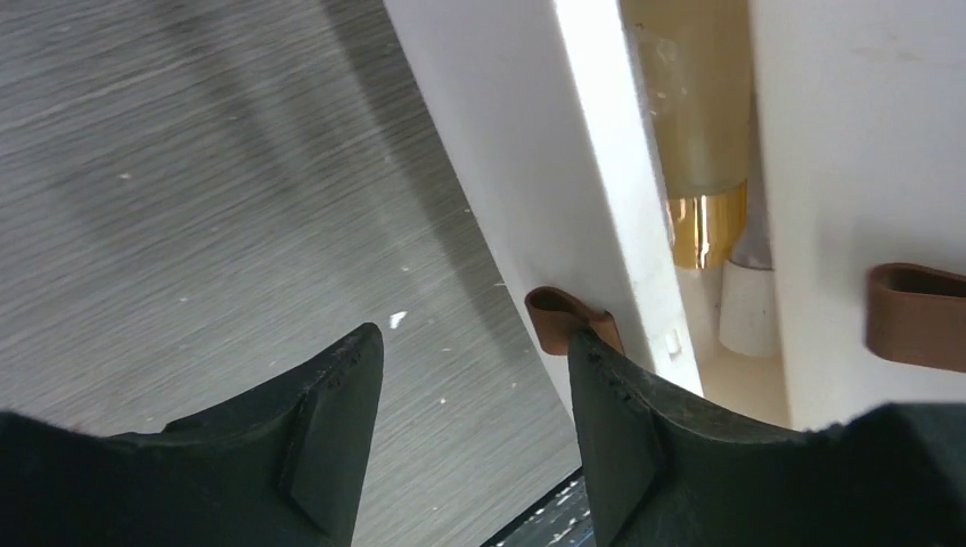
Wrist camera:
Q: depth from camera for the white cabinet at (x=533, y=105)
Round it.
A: around 10 cm
